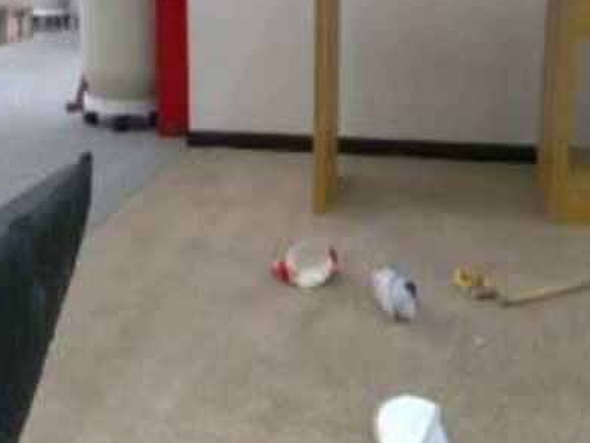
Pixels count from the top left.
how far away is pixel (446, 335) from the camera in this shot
~1.35 metres
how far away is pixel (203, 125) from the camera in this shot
~2.59 metres
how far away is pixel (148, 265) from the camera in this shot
~1.65 metres
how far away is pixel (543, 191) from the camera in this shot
~2.08 metres
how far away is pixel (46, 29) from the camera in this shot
~5.97 metres
